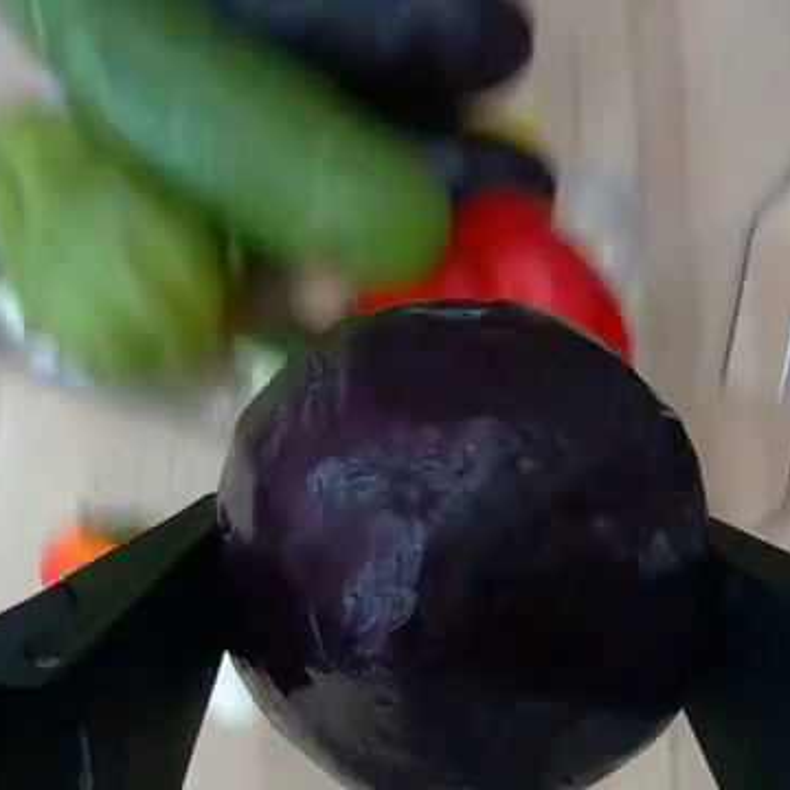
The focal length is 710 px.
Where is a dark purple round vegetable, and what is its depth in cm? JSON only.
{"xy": [466, 501], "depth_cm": 7.3}
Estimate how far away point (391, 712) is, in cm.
7.5
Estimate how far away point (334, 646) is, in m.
0.075
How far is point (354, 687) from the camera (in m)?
0.076
